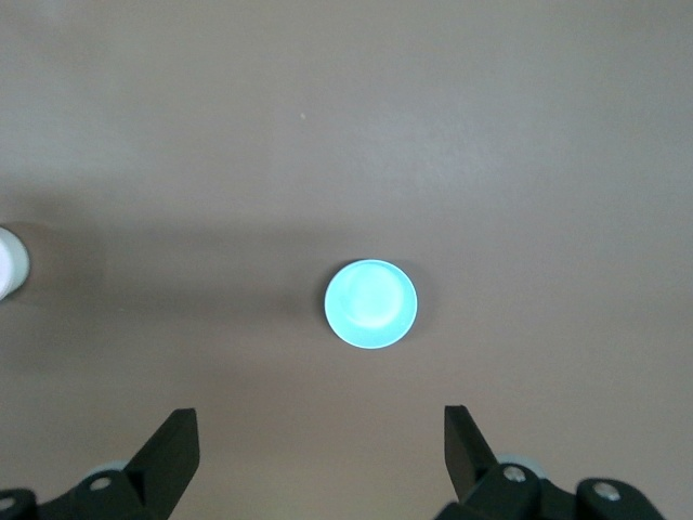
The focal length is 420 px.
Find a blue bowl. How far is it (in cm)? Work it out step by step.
Position in the image: (371, 302)
Edges: (325, 303), (417, 303)
Size in pixels = 417 − 325 = 92 px
Actual size ≈ 12.2 cm
Depth = focal length × actual size / size in pixels = 420 × 12.2 / 92 = 55.7 cm
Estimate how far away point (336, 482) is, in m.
0.634
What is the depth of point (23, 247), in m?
0.574
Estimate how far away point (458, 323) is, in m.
0.587
